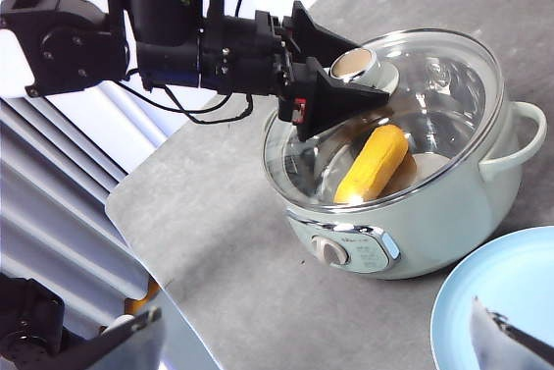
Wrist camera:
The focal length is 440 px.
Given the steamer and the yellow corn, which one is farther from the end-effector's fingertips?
the yellow corn
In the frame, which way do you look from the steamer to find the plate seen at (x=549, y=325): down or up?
down
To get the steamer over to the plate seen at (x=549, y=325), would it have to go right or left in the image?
right
